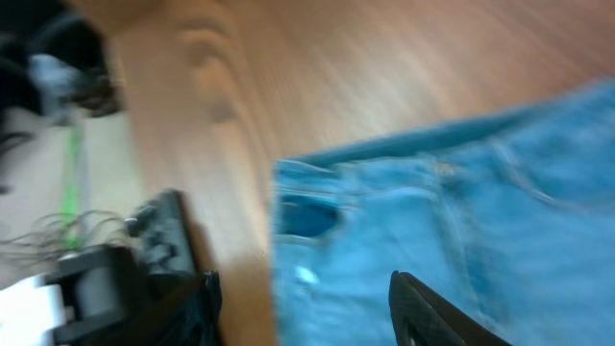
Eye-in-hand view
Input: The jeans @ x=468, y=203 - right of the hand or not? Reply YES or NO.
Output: YES
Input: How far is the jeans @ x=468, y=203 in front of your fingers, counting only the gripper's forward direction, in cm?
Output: ~21.0 centimeters
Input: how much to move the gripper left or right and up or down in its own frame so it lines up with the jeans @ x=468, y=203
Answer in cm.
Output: 16.9 centimeters to the right, 9.3 centimeters down
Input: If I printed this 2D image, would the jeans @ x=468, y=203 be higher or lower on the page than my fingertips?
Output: higher
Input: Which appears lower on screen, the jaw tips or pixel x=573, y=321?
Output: pixel x=573, y=321
